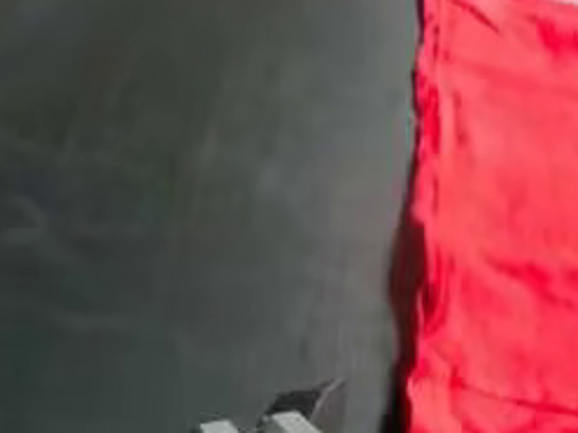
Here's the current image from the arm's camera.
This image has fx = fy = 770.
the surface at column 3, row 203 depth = 29.0 cm
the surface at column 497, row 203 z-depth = 32.1 cm
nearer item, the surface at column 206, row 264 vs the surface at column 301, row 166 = The surface at column 206, row 264
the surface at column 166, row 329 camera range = 25.3 cm
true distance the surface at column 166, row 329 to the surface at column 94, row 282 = 3.0 cm
